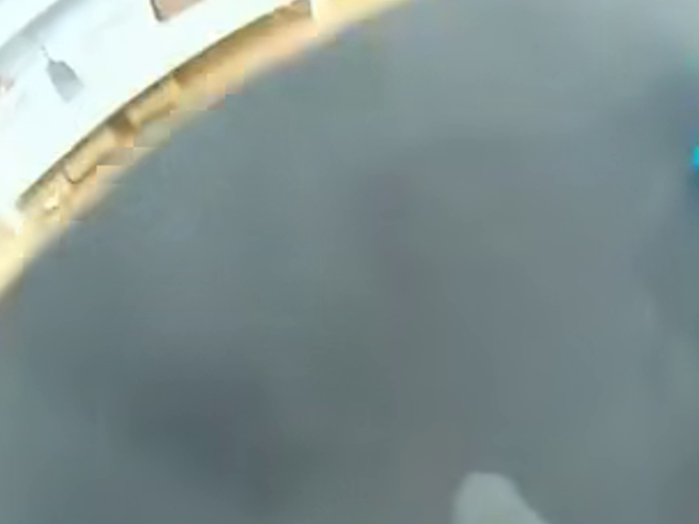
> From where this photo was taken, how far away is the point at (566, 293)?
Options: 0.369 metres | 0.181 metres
0.181 metres
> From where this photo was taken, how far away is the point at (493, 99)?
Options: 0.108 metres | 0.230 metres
0.230 metres
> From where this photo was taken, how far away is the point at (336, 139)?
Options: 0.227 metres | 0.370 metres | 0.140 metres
0.227 metres
